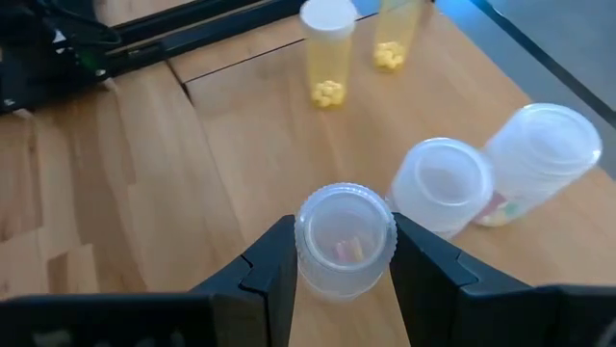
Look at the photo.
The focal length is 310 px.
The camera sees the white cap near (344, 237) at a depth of 3.8 in.
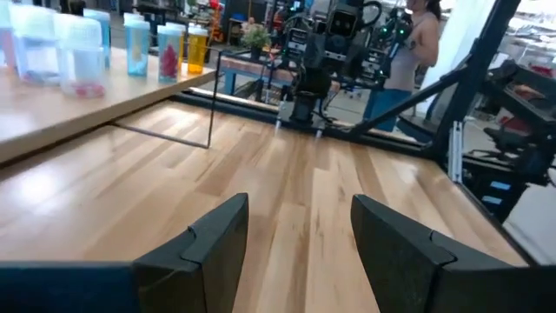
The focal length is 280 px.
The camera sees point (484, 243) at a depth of 16.7 in.
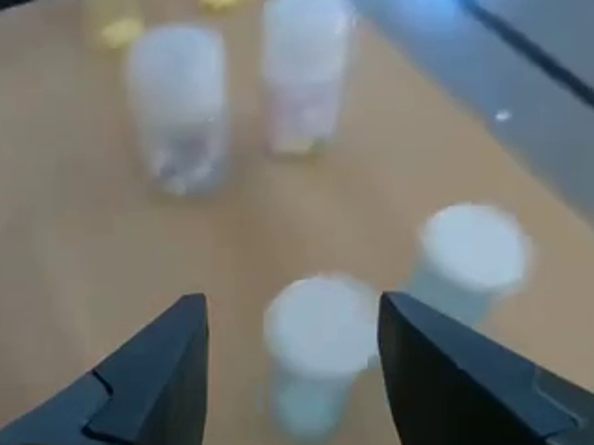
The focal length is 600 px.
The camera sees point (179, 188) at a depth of 9.4 in.
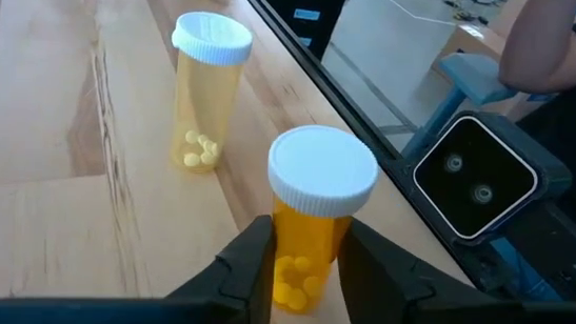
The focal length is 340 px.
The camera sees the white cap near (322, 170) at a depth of 3.1 in.
